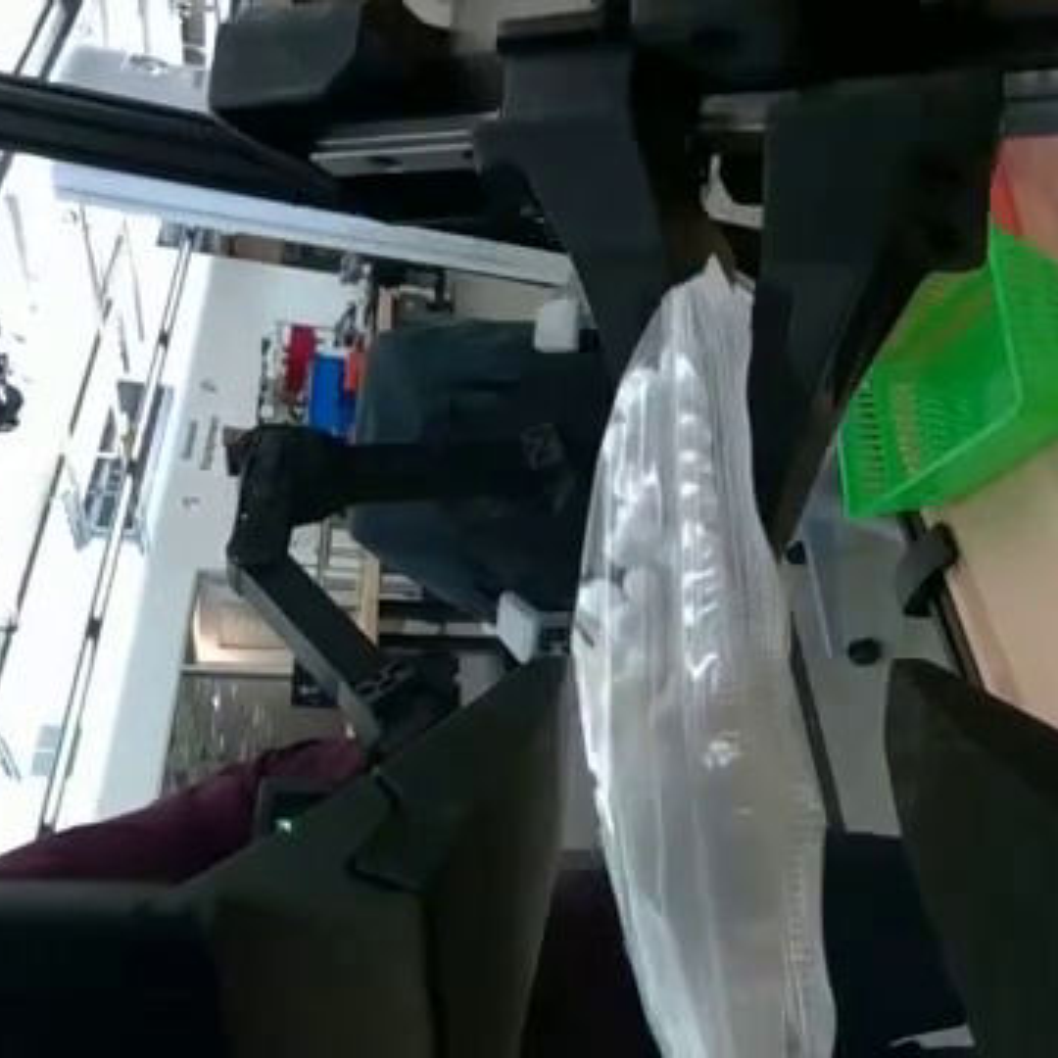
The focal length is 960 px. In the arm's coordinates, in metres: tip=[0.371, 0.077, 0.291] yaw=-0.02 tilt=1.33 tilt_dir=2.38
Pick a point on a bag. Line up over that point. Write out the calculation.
Bag: pixel (700, 559)
Going straight down, the gripper lands at: (730, 695)
Error right in the picture ≈ -0.002 m
Error up in the picture ≈ 0.017 m
Picture right, in the arm's axes = (cos(yaw), sin(yaw)) = (cos(-0.02), sin(-0.02)) = (1.000, -0.020)
Picture up, in the arm's axes = (-sin(yaw), cos(yaw)) = (0.020, 1.000)
Move = error right · picture right + error up · picture up = -0.002 · (1.000, -0.020) + 0.017 · (0.020, 1.000) = (-0.002, 0.017) m
Target = tip + move = (0.371, 0.077) + (-0.002, 0.017) = (0.369, 0.094) m
Length of the move = √((-0.002)² + 0.017²) = 0.017 m
Lined up before the move (within 0.02 m)? 0.017 < 0.02, so yes
